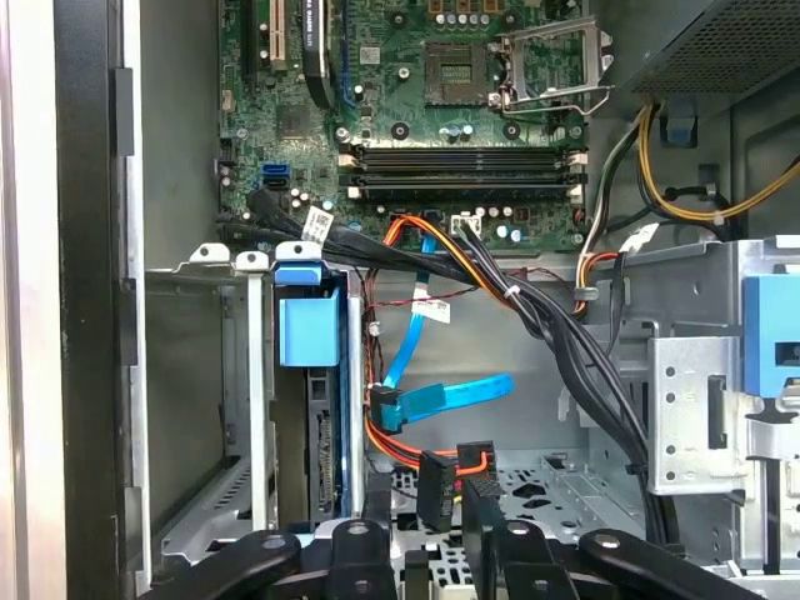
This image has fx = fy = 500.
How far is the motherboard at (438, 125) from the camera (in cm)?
33.3
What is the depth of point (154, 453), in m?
0.229
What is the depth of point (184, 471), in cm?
26.0
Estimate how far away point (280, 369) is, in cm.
19.5
